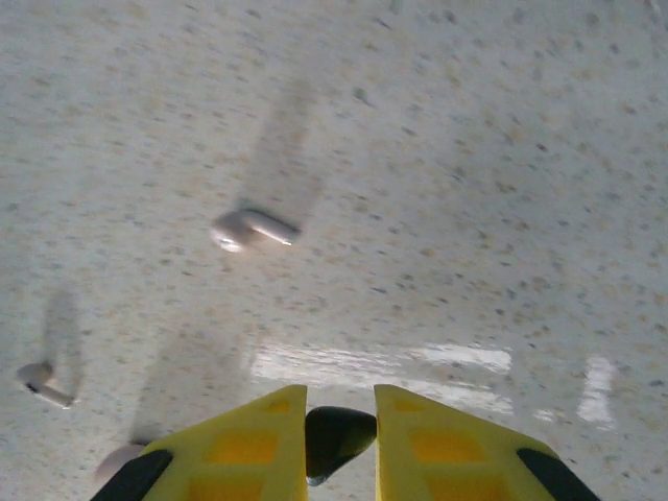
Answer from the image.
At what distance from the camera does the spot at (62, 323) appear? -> Approx. 21.5 centimetres
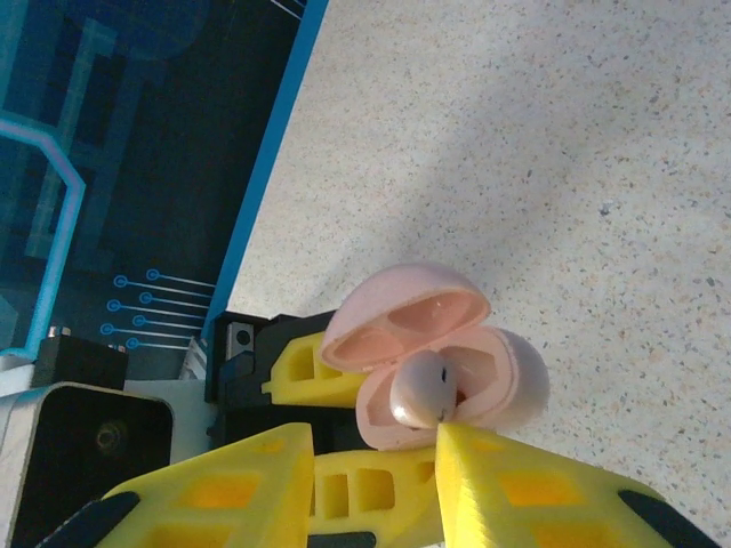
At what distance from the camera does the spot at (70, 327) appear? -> Approx. 61.0 centimetres
